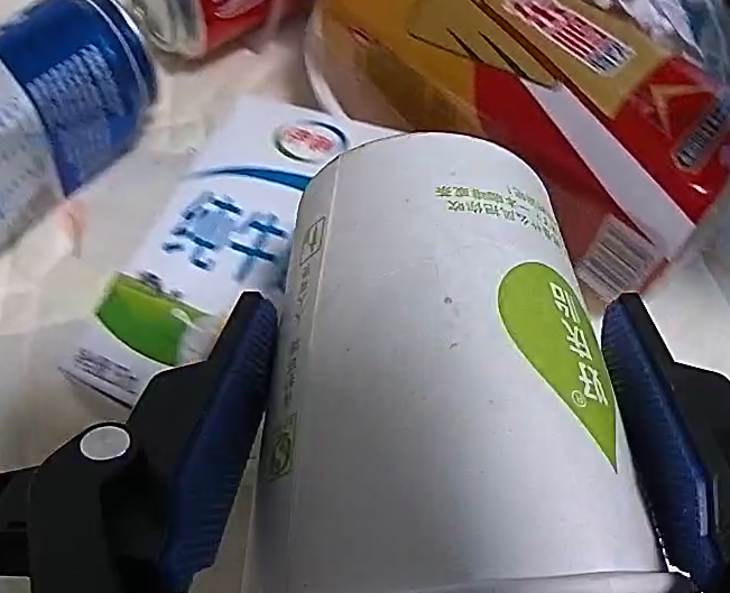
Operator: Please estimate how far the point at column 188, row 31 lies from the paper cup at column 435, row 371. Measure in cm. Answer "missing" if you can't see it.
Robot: 20.7
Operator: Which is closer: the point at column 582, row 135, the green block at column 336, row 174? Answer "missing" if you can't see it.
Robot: missing
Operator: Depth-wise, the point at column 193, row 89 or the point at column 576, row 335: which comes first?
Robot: point at column 576, row 335
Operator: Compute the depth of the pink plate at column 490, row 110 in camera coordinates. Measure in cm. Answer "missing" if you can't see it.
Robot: missing
